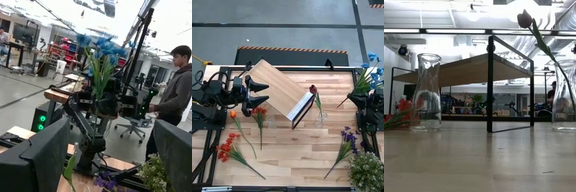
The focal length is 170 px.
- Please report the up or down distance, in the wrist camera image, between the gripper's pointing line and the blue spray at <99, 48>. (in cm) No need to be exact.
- 2 centimeters up
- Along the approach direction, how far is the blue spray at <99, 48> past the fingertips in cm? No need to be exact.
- Around 43 centimeters
